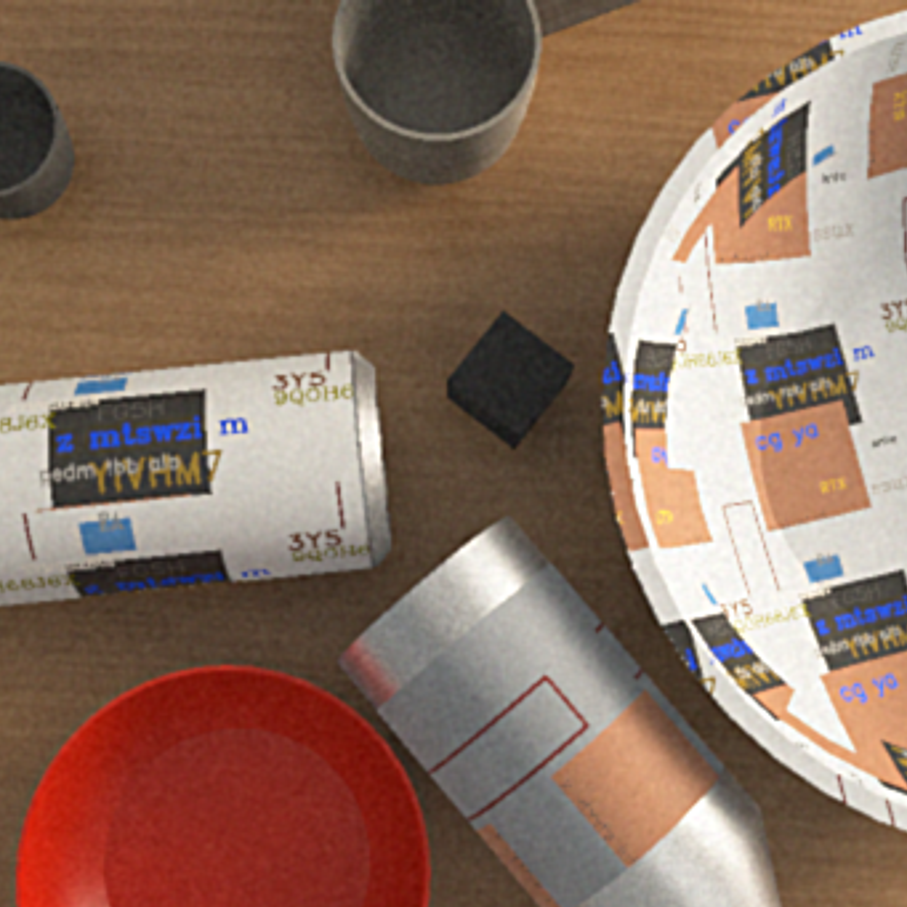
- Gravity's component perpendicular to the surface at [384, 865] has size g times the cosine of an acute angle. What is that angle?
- about 40°
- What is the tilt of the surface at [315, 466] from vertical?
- about 80°
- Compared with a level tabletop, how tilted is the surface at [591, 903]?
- about 41°
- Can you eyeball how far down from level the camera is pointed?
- about 81°
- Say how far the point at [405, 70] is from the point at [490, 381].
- about 9 centimeters
